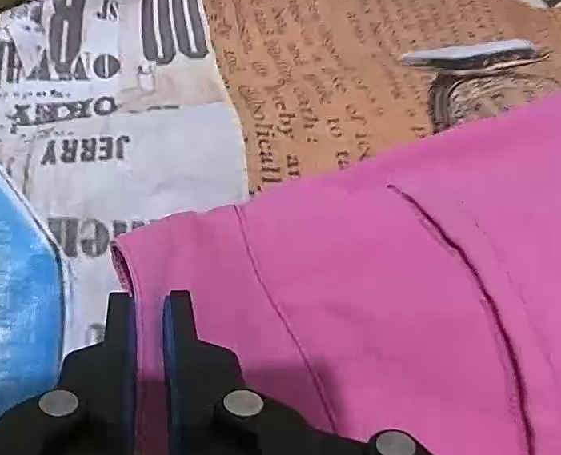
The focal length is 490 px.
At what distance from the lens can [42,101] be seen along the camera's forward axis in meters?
0.178

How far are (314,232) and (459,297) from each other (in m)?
0.045

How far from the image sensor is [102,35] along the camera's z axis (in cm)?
19.9

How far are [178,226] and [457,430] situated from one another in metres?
0.093

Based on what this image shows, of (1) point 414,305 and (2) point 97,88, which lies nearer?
(1) point 414,305

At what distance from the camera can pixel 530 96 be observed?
246 mm

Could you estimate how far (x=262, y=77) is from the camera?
0.678ft

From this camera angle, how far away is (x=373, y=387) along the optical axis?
0.111 metres

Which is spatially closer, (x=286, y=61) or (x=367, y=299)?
(x=367, y=299)

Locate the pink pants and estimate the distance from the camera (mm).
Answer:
[466,277], 131 mm

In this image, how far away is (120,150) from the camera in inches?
6.28

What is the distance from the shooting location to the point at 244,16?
0.230 meters

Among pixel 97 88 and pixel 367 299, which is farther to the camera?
pixel 97 88

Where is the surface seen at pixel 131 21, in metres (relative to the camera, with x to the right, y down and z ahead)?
(-0.066, -0.096, 0.207)

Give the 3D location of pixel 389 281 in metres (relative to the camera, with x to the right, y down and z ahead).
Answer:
(0.029, 0.014, 0.126)

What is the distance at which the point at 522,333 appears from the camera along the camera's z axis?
0.128 m

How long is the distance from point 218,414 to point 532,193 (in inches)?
5.42

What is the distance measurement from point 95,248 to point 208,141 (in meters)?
0.057
